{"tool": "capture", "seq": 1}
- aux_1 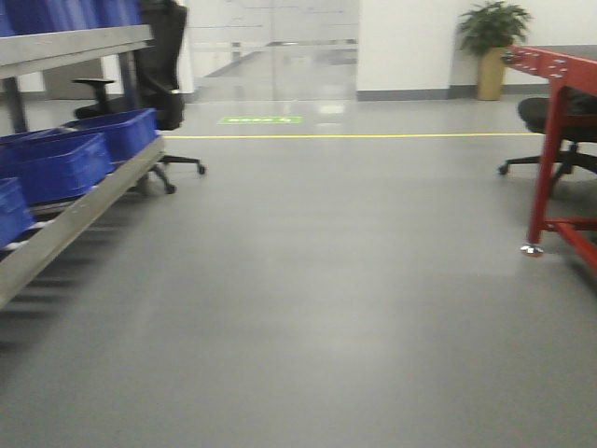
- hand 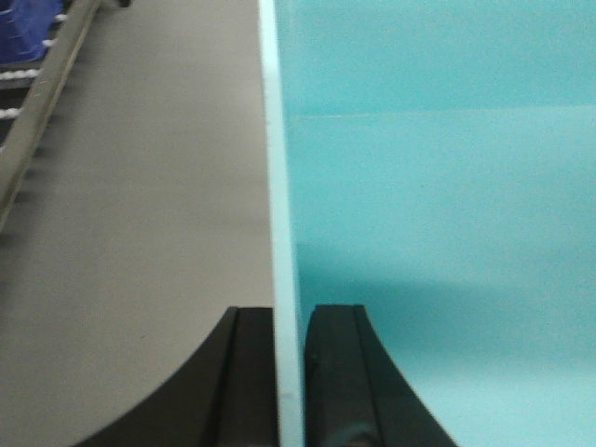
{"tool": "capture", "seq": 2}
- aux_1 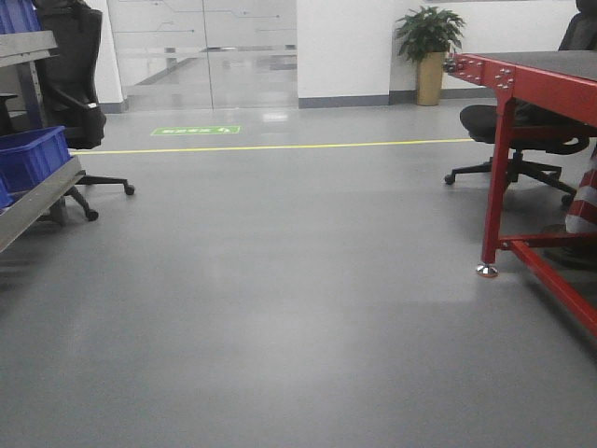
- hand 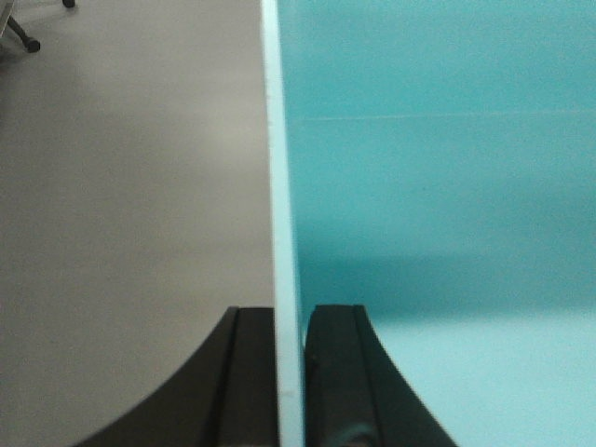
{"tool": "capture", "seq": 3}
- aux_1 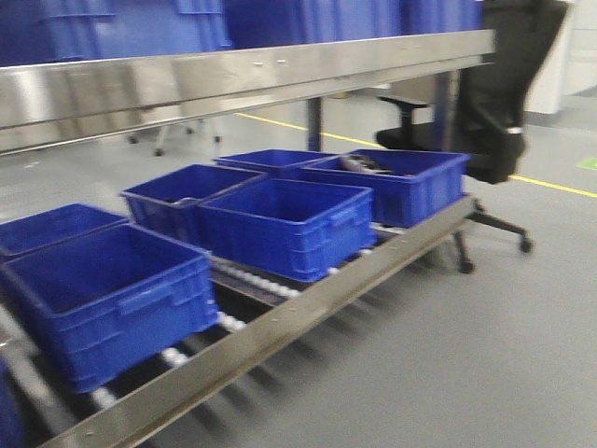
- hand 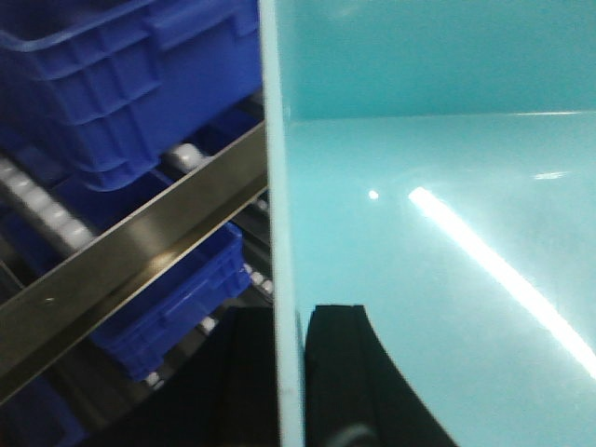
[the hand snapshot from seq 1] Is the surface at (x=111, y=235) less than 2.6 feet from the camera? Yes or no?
No

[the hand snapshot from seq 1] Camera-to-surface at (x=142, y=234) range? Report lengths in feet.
4.6 feet

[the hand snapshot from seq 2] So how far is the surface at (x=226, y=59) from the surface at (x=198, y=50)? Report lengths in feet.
0.4 feet

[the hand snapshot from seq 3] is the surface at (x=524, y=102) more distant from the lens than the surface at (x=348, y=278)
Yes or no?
Yes

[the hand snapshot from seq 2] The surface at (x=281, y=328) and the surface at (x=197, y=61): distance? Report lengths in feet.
6.5 feet

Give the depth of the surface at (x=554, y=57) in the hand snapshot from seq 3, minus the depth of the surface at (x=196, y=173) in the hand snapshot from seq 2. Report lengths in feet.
-4.4 feet

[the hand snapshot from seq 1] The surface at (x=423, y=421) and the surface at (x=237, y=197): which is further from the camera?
The surface at (x=237, y=197)

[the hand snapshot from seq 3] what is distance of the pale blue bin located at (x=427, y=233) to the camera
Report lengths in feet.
0.7 feet

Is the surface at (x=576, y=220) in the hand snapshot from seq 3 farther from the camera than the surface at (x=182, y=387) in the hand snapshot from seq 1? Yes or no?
Yes

